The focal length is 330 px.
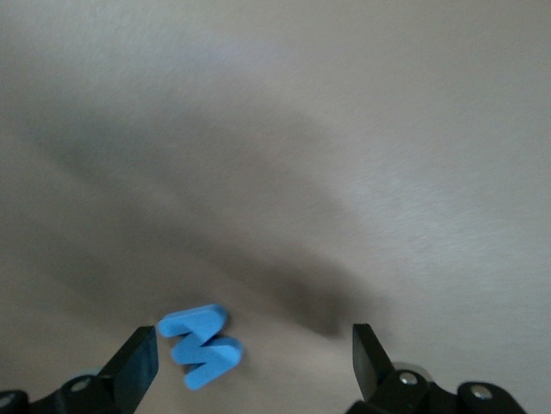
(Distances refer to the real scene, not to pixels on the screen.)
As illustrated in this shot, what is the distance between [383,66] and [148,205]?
12.6cm

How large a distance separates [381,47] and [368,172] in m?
0.055

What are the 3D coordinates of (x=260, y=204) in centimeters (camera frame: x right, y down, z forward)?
(-0.8, -0.2, 15.6)

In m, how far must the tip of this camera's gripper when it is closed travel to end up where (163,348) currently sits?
0.048

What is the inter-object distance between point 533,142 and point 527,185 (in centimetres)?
1.9

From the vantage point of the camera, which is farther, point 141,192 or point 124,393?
point 141,192

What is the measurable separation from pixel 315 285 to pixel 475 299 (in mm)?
75

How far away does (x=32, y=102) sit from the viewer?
15.7 centimetres

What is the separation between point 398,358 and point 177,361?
0.106 metres

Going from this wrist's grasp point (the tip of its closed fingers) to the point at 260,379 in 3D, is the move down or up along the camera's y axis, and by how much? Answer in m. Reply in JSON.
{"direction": "down", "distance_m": 0.025}

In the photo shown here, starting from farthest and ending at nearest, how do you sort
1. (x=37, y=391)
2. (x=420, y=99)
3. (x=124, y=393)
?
(x=37, y=391) → (x=420, y=99) → (x=124, y=393)

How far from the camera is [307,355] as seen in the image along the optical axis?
0.163 metres

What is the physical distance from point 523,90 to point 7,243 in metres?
0.254

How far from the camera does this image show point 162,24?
15.1 centimetres

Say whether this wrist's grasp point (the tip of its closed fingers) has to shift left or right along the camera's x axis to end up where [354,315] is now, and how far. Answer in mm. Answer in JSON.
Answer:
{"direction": "right", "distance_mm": 48}

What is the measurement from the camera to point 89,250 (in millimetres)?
163

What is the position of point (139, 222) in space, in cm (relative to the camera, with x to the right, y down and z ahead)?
(-6.7, 0.7, 16.0)

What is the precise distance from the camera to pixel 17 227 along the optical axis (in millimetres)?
164

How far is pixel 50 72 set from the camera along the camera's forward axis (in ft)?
0.510

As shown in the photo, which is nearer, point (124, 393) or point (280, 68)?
point (124, 393)

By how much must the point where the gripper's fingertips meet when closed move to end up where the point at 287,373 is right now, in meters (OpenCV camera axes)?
(0.016, 0.022, 0.001)

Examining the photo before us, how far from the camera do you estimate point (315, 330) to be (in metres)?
0.161

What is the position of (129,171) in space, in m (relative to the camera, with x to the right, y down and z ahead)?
(-0.070, -0.018, 0.158)

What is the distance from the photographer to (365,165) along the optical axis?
152mm

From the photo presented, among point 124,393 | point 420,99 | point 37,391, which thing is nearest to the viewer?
point 124,393

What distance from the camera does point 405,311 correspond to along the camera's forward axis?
15.7 cm

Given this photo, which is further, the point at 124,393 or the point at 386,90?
the point at 386,90
